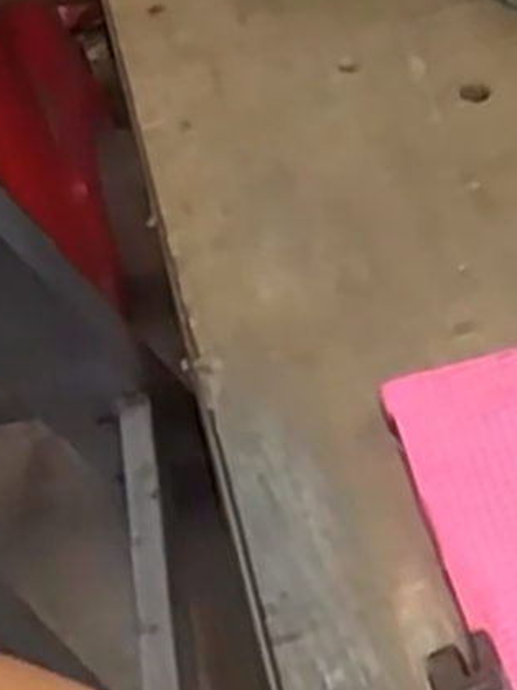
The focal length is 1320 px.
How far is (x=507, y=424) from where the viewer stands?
0.439 meters

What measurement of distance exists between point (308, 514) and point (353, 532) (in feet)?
0.053

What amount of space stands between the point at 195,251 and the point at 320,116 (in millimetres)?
83

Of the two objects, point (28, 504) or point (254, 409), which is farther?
point (28, 504)

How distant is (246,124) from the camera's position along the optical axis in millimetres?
536

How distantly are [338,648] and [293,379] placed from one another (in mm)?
100

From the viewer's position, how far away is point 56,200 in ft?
3.983

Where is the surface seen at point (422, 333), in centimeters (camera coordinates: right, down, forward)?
(5.9, -0.4, 47.3)

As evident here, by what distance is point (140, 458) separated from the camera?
1.067 meters

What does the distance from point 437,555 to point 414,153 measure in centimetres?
17.5

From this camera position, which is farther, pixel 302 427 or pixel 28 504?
pixel 28 504

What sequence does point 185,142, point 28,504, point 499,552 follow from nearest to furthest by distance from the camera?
point 499,552
point 185,142
point 28,504

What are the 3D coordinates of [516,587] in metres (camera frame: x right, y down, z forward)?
(0.079, 0.074, 0.406)

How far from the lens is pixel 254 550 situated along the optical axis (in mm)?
433

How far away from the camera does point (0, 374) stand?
42.45 inches

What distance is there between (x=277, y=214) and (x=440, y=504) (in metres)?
0.142

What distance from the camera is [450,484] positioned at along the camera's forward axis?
427mm

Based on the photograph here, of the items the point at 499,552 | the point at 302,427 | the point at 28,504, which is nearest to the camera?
the point at 499,552

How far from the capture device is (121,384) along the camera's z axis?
1.062 metres

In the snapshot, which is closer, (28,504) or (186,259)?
(186,259)

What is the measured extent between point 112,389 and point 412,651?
2.245 feet

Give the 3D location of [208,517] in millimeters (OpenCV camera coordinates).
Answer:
(-42, 147, 1151)

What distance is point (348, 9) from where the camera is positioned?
57.0cm
